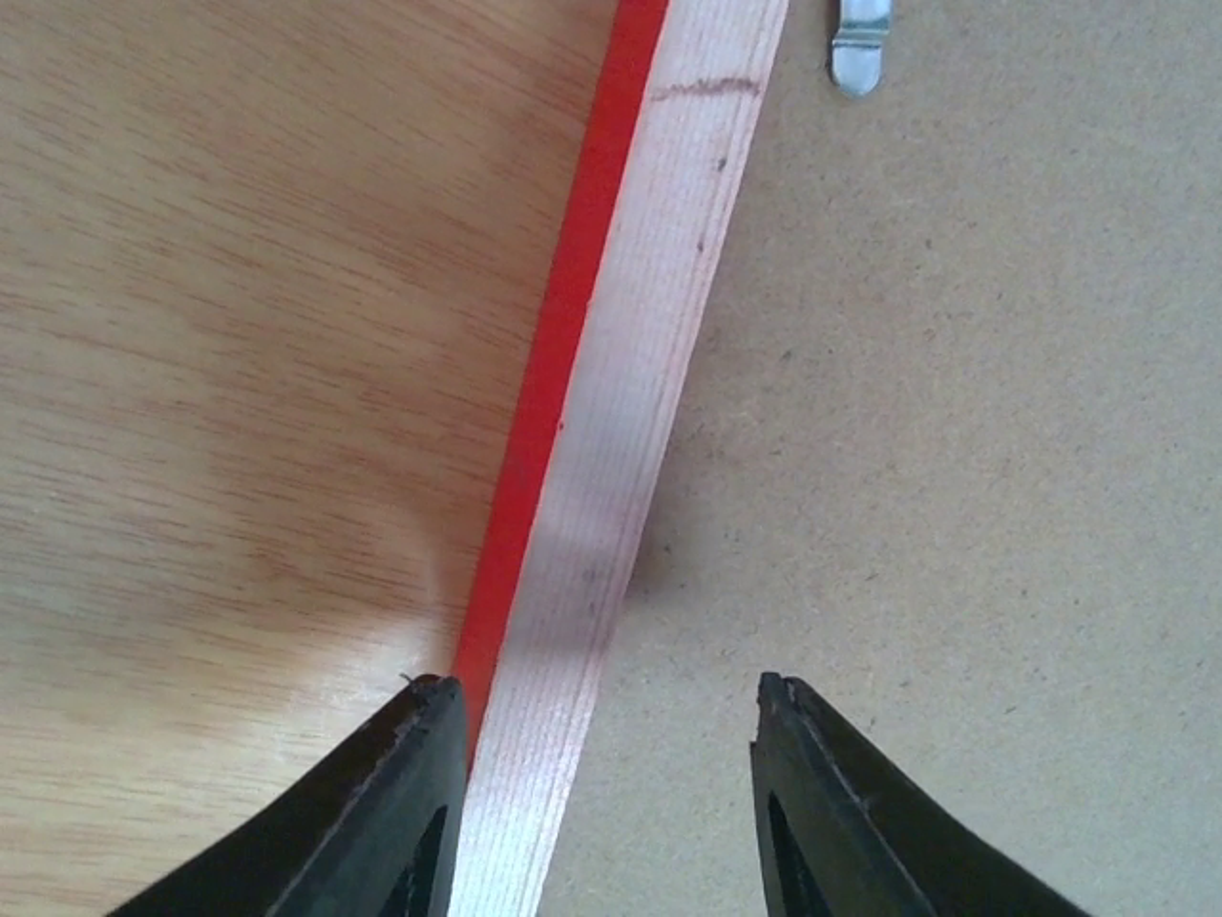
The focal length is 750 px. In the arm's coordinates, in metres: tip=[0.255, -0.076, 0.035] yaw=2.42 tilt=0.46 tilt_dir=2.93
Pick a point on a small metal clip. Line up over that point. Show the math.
Small metal clip: at (863, 29)
Going straight down, the gripper lands at: (581, 678)
Error right in the picture: about 0.050 m
Error up in the picture: about 0.092 m
Picture right, in the arm's axes = (cos(yaw), sin(yaw)) = (cos(2.42), sin(2.42)) = (-0.751, 0.661)
Picture up, in the arm's axes = (-sin(yaw), cos(yaw)) = (-0.661, -0.751)
Move = error right * picture right + error up * picture up = 0.050 * (-0.751, 0.661) + 0.092 * (-0.661, -0.751) = (-0.098, -0.036) m
Goal = tip + move = (0.255, -0.076) + (-0.098, -0.036) = (0.157, -0.112) m
Distance to move = sqrt((-0.098)^2 + (-0.036)^2) = 0.104 m
Lined up before moving (within 0.02 m)? 0.104 >= 0.02, so no
